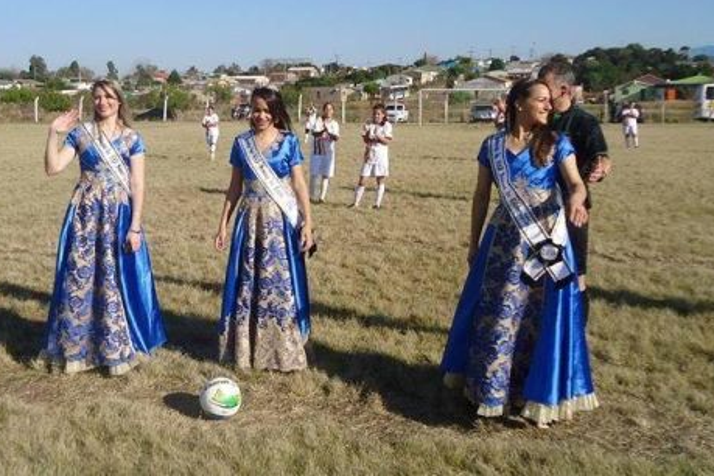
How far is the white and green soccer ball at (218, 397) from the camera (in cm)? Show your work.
Edges: (198, 397), (242, 397)
Real span ≈ 26.5 cm
Span in the image = 242 − 198 = 44 px
Focal length ≈ 730 px
Distance from the camera = focal length × real span ÷ span in the image = 730 × 26.5 ÷ 44 = 439.7 cm
